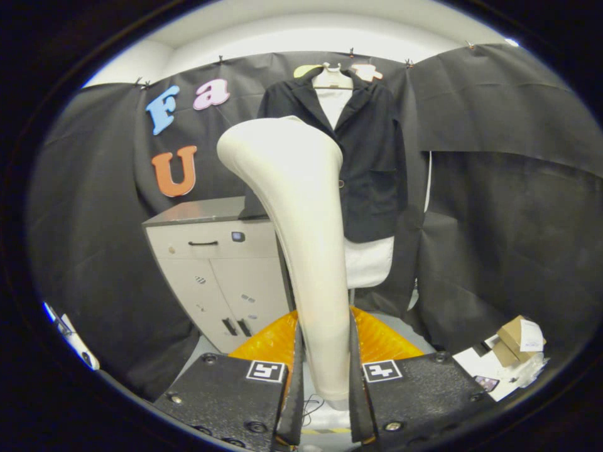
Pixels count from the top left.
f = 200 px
Depth to the spot at (215, 159), please. A rough figure will do. Tell me briefly.
Somewhere near 0.88 m.
How far away does the spot at (367, 364) sit from the point where this was shot? A rough figure will do. Tell me briefly.
The spot at (367, 364) sits about 0.06 m away.
distance from camera to the dark jacket at (370, 170)? A rough figure will do. Tell me briefly.
Depth: 0.51 m.
What's the range from the camera to the white shirt at (369, 260)? A rough figure will do. Tell me briefly.
It's about 0.56 m away.
Estimate the extra distance from the camera to the spot at (179, 177) compared with the spot at (366, 245). A rough figure will do. Tell me briefly.
Roughly 0.34 m farther from the camera.
Is the spot at (429, 357) further back in the scene than the spot at (210, 107)?
No
The spot at (203, 131) is how far from the camera? A rough figure will do. Tell me briefly.
It's roughly 0.82 m from the lens.
